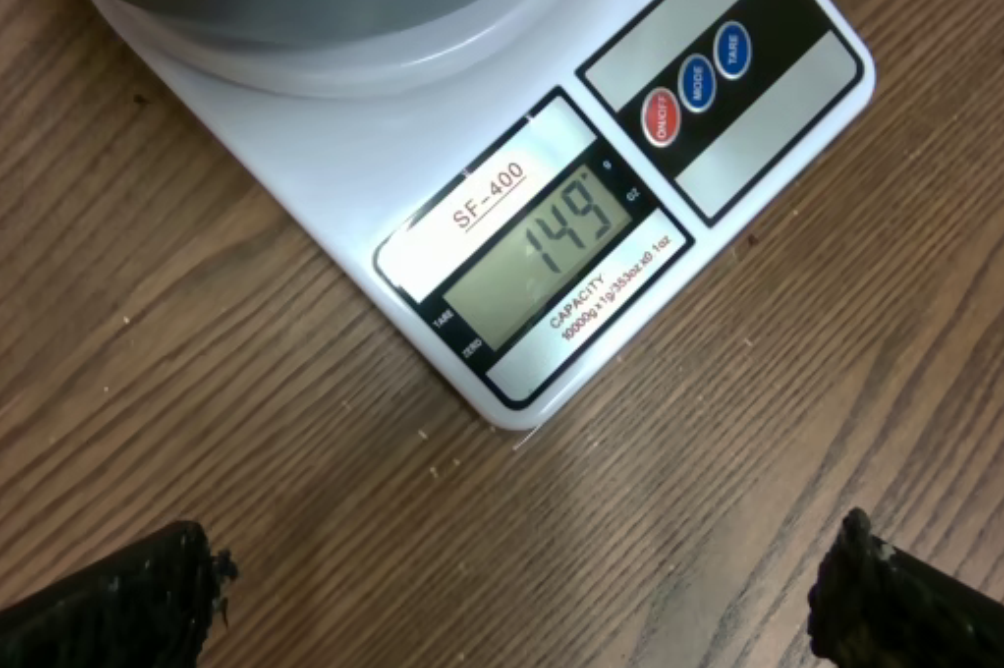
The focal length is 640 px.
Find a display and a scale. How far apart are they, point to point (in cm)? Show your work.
Display: pixel (568, 230), depth ≈ 16.8 cm
Scale: pixel (519, 171), depth ≈ 16.6 cm
Gap across the image ≈ 2.0 cm
Depth gap = 16.8 - 16.6 = 0.2 cm
Total distance = √(gap across the image² + depth gap²) = √(2.0² + 0.2²) = 2.0 cm
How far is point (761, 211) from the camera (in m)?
0.178
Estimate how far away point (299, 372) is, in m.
0.177
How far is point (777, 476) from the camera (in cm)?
18.6
